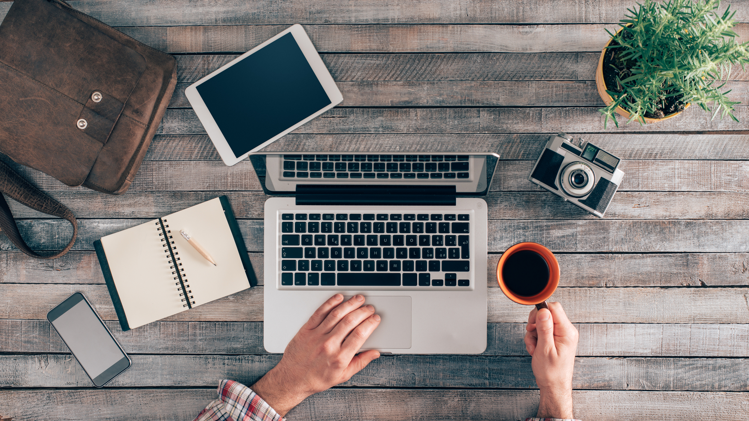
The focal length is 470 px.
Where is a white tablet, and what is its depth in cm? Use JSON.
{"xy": [263, 95], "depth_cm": 71.8}
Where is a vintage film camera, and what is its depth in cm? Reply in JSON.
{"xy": [578, 173], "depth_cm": 65.3}
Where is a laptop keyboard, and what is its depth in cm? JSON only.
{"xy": [376, 250], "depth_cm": 67.4}
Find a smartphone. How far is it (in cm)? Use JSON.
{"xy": [88, 339], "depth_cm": 72.5}
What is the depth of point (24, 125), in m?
0.666
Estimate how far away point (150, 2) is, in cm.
73.5
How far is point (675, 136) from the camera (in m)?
0.715
